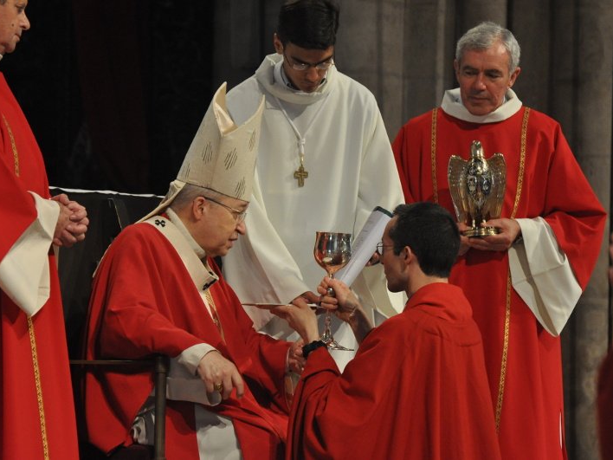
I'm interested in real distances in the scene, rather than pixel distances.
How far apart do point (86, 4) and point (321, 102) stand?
3.94 m

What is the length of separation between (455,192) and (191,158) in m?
1.32

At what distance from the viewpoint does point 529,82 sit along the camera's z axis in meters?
13.8

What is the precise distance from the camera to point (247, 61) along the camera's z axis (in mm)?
12748

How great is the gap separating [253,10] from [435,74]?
1.14 m

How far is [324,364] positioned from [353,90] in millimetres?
2396

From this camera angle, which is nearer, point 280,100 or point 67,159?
point 280,100

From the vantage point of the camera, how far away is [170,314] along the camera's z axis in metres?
8.18

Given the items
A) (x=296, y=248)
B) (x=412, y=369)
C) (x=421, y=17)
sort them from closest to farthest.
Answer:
(x=412, y=369), (x=296, y=248), (x=421, y=17)

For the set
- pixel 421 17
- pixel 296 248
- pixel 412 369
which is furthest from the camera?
pixel 421 17

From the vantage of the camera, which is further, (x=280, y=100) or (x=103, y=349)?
(x=280, y=100)

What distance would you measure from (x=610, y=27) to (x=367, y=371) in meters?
6.80

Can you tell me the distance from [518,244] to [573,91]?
4.30m

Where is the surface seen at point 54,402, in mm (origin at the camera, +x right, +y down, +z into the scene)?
(-767, 524, 7222)

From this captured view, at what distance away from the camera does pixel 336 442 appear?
23.7 feet

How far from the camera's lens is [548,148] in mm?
9802

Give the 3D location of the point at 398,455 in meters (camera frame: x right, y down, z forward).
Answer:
(0.28, 0.68, 7.19)

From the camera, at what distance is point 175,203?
336 inches

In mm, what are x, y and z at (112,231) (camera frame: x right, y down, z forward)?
(-747, 7, 9129)

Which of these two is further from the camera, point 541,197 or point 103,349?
point 541,197

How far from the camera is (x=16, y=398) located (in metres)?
7.01

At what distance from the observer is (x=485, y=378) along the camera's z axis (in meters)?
7.56

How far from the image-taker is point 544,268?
956cm
